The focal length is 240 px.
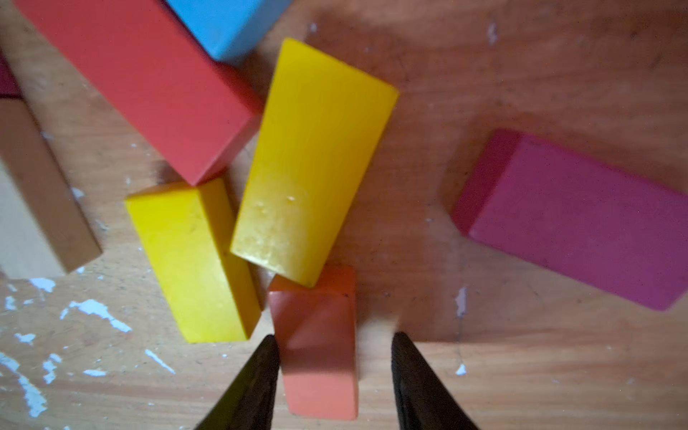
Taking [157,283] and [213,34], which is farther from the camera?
[157,283]

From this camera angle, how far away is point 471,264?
0.087 metres

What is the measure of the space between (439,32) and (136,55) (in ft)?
0.266

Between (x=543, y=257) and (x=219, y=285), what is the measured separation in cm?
10.2

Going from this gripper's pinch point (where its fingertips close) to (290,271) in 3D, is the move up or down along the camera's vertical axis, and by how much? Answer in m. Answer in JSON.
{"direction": "up", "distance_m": 0.032}

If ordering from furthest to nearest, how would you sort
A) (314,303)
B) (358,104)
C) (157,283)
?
1. (157,283)
2. (314,303)
3. (358,104)

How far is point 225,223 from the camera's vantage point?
85 millimetres

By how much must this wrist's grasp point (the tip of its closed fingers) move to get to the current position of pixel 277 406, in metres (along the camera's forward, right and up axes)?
(0.031, -0.032, -0.046)

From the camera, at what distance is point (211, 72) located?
0.063 metres

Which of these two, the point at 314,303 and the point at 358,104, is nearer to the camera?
the point at 358,104

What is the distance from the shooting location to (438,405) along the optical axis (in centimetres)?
6.1

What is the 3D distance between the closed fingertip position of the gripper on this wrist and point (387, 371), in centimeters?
3.2

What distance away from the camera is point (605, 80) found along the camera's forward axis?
0.065 metres

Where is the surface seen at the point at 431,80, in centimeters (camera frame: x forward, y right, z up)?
(7.0, 2.7, 3.5)

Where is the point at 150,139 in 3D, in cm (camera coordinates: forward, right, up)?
(7.0, -5.4, 1.9)

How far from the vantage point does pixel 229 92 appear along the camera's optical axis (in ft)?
0.210

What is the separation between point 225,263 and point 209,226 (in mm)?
14

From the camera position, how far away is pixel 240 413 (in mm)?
61

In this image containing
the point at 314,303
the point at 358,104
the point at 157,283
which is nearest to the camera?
the point at 358,104

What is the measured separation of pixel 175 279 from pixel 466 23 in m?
0.118

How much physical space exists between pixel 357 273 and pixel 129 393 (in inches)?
6.13

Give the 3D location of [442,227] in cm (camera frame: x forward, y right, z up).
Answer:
(8.4, 3.7, -0.6)

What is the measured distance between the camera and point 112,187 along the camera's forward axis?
9.5 centimetres

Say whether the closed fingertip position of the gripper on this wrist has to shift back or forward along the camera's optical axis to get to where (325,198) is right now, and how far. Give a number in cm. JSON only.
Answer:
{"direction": "back", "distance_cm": 2.6}

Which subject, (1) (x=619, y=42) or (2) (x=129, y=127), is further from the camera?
(2) (x=129, y=127)

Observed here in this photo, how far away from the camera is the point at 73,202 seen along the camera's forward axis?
0.097 m

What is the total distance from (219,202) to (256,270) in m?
0.031
